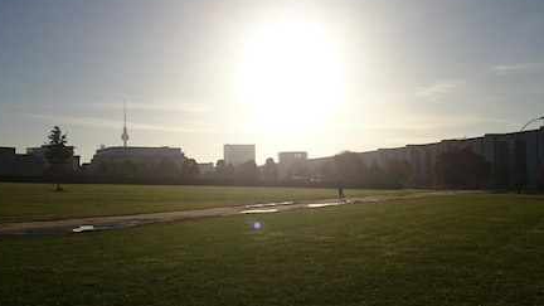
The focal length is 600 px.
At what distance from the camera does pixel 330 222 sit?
28976 millimetres

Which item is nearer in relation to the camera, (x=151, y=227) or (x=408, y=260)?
(x=408, y=260)

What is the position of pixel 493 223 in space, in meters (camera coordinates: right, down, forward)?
(9.85, 3.15, 26.79)

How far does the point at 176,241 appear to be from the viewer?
2150cm

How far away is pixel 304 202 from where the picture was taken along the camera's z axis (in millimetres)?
56217

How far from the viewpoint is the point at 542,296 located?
11723 millimetres

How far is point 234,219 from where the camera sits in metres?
31.9

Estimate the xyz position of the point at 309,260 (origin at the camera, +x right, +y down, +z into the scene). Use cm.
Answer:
(101, 292, 1645)

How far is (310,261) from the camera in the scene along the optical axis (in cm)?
1620

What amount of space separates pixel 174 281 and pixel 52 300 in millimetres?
2694

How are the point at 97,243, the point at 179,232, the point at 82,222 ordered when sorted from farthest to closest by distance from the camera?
the point at 82,222, the point at 179,232, the point at 97,243

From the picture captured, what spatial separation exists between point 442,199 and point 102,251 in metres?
45.2

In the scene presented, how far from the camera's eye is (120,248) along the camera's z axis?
1952 cm

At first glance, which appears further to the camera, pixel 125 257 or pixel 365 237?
pixel 365 237

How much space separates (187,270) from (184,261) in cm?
146

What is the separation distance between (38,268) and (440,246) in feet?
38.2

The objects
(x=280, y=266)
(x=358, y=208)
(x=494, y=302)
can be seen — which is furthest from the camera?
(x=358, y=208)

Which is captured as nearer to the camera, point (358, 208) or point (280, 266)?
point (280, 266)

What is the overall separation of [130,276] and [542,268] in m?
9.84

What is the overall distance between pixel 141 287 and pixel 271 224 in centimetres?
1531

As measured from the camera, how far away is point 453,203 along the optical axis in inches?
1912

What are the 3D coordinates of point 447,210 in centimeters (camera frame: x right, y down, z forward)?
(1095, 361, 3746)

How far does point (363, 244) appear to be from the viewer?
1934 centimetres
